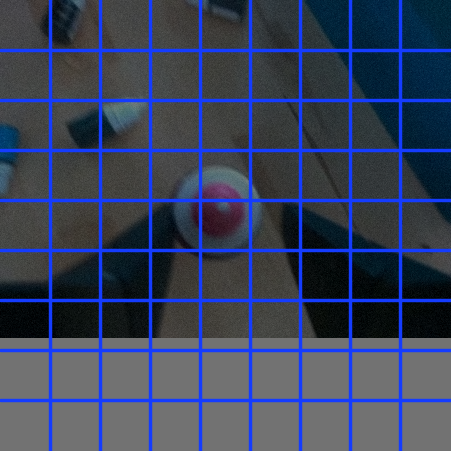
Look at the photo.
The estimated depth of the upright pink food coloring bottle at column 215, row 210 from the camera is 4 in.
